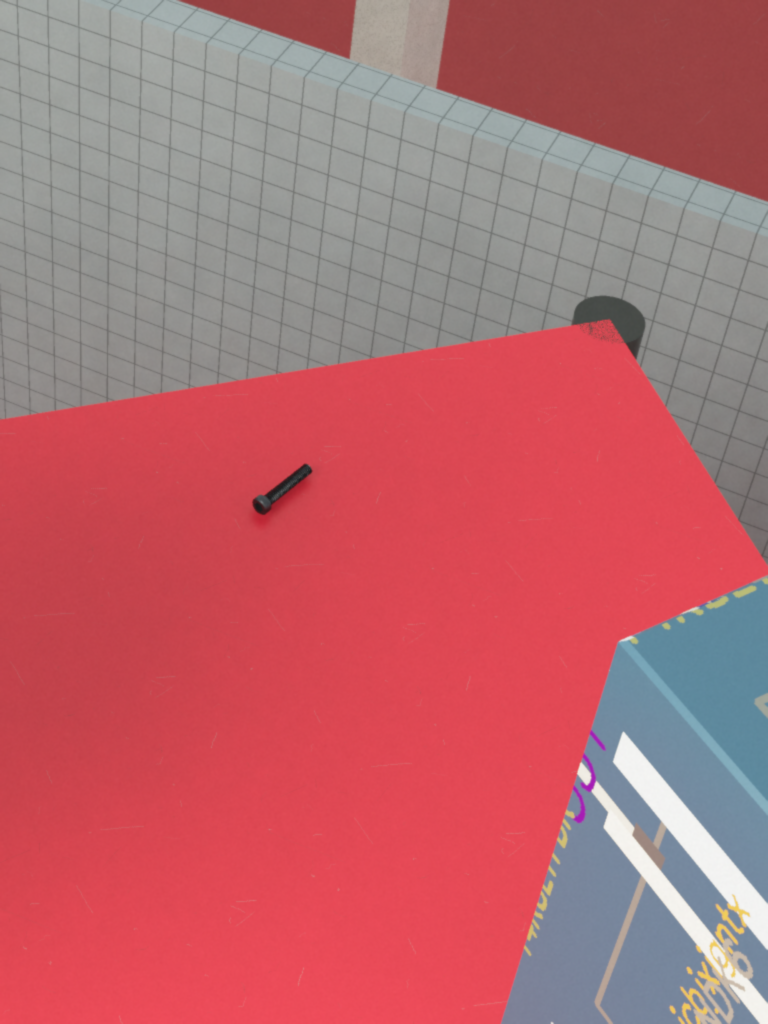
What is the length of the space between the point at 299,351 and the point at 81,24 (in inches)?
6.32

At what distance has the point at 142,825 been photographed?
399 millimetres

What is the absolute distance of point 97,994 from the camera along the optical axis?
1.220 ft

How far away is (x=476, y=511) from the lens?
47.1cm

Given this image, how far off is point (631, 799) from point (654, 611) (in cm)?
19.3

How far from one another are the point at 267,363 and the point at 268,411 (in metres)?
0.347

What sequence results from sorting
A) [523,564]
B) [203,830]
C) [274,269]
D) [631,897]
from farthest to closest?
[274,269] → [523,564] → [203,830] → [631,897]

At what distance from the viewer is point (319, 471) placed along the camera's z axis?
47.5cm

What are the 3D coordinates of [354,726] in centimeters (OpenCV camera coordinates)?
(-0.6, 4.7, 42.2)

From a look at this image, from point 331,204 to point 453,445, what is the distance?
295 mm

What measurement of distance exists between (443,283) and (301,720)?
369mm

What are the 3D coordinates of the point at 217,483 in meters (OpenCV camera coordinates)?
(-0.040, -0.007, 0.468)

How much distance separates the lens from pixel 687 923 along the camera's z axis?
26.4cm

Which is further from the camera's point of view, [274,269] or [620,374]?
[274,269]

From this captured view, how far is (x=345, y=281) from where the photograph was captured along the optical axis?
2.569 feet

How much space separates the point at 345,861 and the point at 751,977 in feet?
0.510

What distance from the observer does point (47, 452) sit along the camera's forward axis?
1.539ft

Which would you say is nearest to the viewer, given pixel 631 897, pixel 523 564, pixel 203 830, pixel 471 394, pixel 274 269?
pixel 631 897

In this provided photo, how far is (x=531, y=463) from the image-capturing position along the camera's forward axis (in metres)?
0.485

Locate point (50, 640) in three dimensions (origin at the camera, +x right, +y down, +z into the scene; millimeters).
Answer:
(-74, 28, 430)

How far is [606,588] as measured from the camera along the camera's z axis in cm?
45.8

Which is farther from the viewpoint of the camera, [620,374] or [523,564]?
[620,374]
